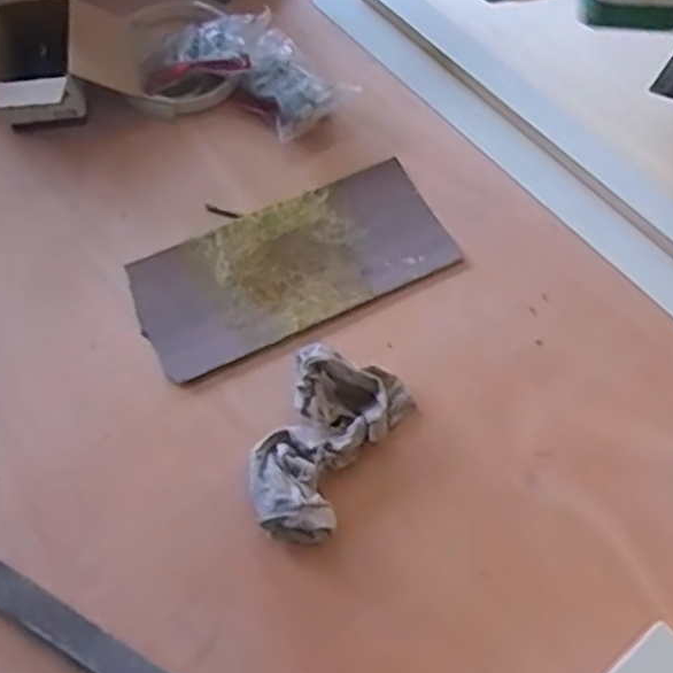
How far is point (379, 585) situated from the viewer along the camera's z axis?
0.652 metres

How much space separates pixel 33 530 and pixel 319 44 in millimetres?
661

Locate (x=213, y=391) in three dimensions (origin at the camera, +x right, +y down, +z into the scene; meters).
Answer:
(-0.117, 0.050, 0.728)

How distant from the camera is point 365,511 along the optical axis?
67.6cm

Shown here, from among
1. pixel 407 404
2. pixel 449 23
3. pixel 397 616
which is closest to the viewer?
pixel 397 616

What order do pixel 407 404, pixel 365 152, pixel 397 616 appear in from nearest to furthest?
pixel 397 616
pixel 407 404
pixel 365 152

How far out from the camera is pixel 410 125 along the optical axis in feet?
2.810

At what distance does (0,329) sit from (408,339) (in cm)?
40.3

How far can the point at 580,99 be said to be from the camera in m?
0.920

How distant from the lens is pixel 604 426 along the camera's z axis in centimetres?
71.4

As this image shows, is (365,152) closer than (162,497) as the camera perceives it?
No

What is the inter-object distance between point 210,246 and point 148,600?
0.341 meters

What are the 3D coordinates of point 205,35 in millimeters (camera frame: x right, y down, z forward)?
(-151, -346, 850)

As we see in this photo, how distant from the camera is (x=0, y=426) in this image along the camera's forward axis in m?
0.711

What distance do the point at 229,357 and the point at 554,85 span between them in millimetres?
533

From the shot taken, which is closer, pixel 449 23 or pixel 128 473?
pixel 128 473

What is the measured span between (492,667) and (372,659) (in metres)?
0.093

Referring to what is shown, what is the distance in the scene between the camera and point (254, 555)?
2.162 feet

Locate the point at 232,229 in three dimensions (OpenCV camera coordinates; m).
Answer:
(-0.109, -0.113, 0.795)

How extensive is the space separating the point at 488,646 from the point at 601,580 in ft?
0.359

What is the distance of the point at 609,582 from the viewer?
0.650 meters

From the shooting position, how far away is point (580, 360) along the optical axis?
0.744 m

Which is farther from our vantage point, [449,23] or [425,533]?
[449,23]
